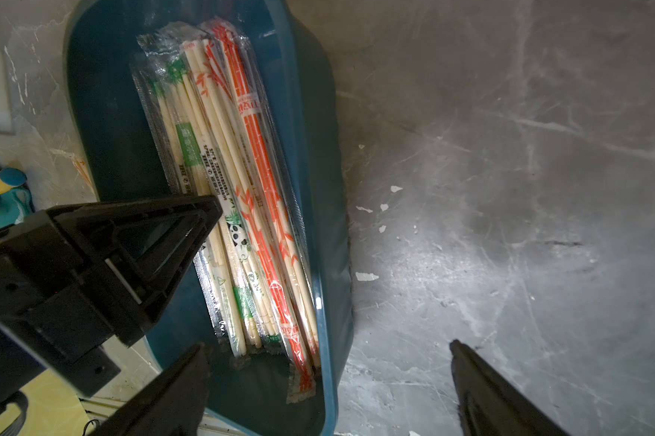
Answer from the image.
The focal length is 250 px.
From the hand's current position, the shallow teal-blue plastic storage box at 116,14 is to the left.
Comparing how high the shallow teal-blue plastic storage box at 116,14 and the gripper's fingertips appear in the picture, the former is higher.
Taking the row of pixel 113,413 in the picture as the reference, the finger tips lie above it.
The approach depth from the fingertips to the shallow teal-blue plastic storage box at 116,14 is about 4.0 inches.
